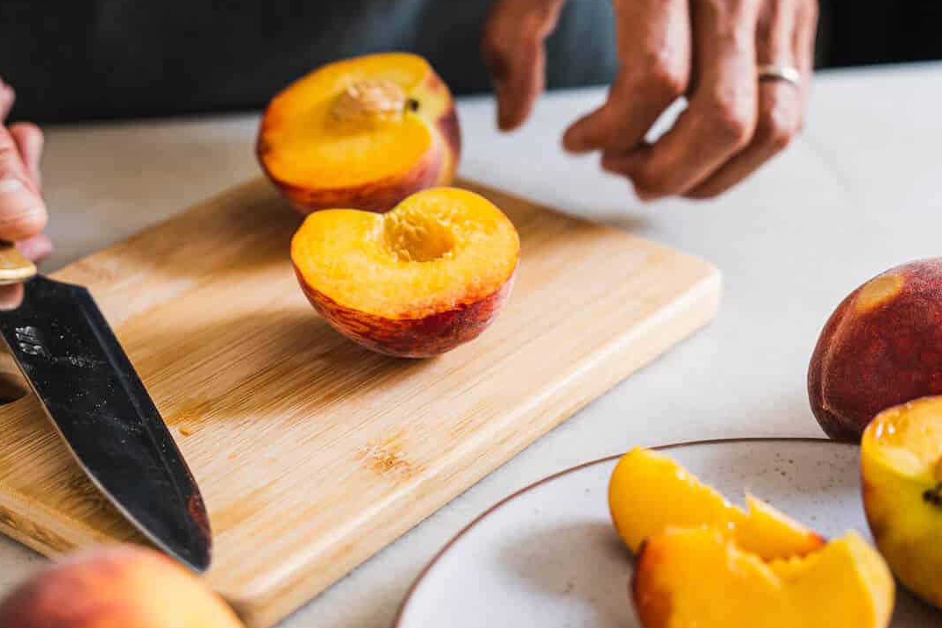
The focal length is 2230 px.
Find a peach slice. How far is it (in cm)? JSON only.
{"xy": [761, 614], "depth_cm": 61.2}
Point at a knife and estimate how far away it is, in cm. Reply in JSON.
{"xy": [72, 374], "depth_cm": 73.9}
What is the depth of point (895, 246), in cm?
87.6
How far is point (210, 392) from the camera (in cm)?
75.6
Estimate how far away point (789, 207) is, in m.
0.913
